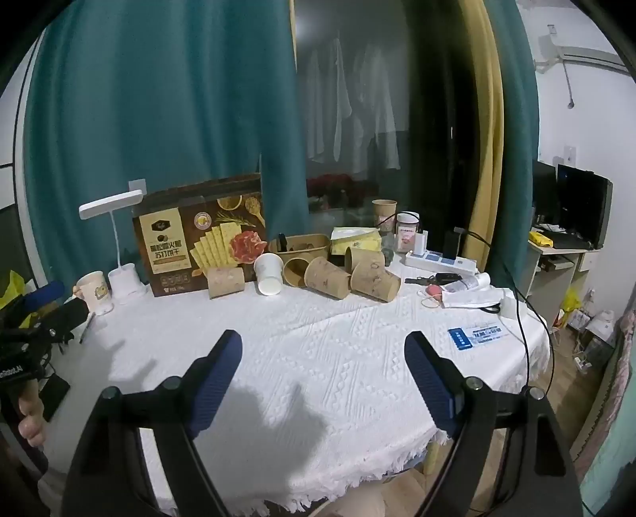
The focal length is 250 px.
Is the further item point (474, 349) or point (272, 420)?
point (474, 349)

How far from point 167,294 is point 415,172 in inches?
49.88

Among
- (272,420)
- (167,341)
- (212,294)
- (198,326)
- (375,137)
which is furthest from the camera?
(375,137)

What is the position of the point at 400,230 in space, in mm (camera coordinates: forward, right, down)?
(672, 229, -104)

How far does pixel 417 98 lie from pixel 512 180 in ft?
2.195

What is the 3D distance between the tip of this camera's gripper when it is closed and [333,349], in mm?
271

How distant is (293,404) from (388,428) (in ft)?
0.422

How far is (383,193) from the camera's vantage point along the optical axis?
133.1cm

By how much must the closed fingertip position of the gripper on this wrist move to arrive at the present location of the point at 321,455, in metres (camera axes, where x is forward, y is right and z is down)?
(0.088, 0.000, 0.179)

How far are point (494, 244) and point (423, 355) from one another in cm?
110.5

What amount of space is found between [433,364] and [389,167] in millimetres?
1410

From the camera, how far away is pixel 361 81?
101.2 cm

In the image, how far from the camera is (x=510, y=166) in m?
0.721

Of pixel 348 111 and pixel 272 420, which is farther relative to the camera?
pixel 348 111

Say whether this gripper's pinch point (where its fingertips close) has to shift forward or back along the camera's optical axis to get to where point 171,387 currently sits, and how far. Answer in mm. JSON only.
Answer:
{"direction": "back", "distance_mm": 64}

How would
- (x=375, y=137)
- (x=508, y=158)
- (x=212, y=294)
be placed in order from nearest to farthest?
1. (x=212, y=294)
2. (x=508, y=158)
3. (x=375, y=137)

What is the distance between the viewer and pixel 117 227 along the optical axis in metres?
0.526

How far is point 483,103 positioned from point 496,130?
124 millimetres

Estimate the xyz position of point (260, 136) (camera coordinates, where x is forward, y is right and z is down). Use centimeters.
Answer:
(56.2, -15.8, -34.0)

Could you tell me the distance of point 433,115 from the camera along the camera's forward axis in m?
0.958

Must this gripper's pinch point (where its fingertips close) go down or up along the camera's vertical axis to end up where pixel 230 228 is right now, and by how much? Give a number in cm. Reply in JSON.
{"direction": "up", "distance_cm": 12.4}

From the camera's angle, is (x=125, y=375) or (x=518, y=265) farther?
(x=518, y=265)

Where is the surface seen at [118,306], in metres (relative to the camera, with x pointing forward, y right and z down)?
(0.489, -0.550, 0.108)

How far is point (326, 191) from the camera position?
1.114 m

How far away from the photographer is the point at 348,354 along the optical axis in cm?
36.9

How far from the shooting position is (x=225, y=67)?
460 millimetres

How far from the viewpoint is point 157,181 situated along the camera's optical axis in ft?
1.741
